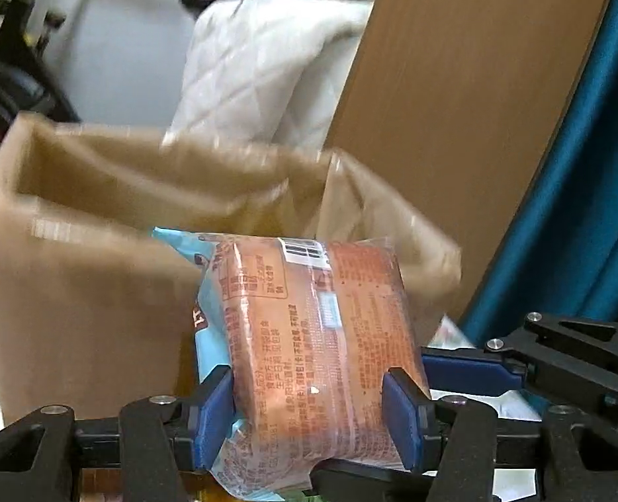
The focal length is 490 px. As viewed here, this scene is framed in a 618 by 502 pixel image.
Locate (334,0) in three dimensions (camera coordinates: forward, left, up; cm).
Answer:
(82.6, -4.5, 45.7)

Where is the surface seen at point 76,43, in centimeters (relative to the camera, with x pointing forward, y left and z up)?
(122.7, 66.8, 59.6)

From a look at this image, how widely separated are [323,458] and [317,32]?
78.6 cm

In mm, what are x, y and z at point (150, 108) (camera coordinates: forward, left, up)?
(1320, 449, 403)

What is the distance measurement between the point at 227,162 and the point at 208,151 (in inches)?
0.84

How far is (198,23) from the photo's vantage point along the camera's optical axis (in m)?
0.886

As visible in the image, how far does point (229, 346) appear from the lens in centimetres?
14.3

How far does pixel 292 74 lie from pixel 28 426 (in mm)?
790

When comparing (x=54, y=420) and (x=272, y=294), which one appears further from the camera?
(x=272, y=294)

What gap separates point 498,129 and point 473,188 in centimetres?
9.5

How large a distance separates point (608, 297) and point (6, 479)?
726mm

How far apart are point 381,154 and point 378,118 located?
5.2 centimetres

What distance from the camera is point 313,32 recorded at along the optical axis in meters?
0.788

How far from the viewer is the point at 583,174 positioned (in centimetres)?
63.8

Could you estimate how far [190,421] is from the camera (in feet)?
0.313

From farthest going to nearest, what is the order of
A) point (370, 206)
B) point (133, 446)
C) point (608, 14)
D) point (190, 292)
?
1. point (608, 14)
2. point (370, 206)
3. point (190, 292)
4. point (133, 446)

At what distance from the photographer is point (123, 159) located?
16.24 inches

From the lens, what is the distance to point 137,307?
236 millimetres

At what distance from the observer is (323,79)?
0.826 m

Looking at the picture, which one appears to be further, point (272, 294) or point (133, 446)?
point (272, 294)

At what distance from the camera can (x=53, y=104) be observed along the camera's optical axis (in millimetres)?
1059

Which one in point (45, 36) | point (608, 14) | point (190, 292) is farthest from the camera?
point (45, 36)

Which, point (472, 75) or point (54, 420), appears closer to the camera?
point (54, 420)
